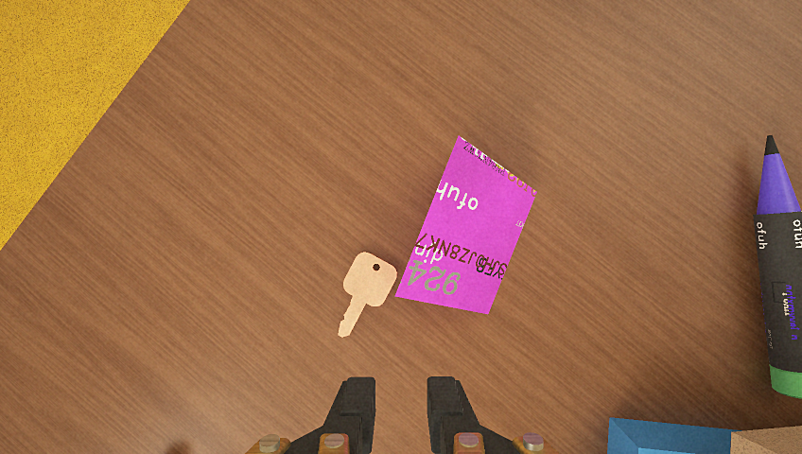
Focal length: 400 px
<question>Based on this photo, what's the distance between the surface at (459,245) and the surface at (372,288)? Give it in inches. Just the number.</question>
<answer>2.4</answer>
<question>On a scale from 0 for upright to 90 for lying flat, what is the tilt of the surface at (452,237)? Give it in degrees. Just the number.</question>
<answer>42</answer>
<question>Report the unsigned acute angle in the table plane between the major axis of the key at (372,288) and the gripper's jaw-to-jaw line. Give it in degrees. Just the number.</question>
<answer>62</answer>
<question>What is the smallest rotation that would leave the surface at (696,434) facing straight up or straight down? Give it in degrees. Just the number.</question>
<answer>90</answer>
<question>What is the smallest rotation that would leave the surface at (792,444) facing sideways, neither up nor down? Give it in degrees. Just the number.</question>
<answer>0</answer>
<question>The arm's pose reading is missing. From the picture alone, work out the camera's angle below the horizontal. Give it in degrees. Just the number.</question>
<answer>85</answer>
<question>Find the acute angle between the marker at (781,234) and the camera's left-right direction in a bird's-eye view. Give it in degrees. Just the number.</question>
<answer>85</answer>
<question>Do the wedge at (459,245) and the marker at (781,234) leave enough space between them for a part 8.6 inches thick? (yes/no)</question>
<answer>no</answer>
